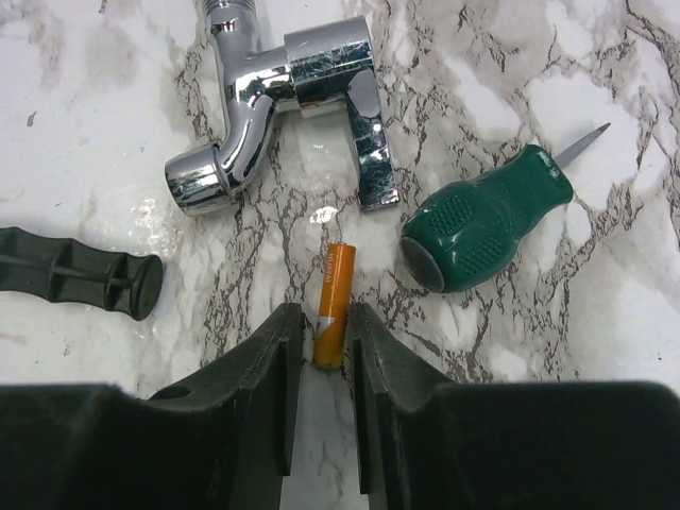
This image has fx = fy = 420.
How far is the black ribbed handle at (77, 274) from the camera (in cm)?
14.9
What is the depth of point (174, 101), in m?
0.162
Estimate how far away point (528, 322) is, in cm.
15.7
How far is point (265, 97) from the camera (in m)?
0.144
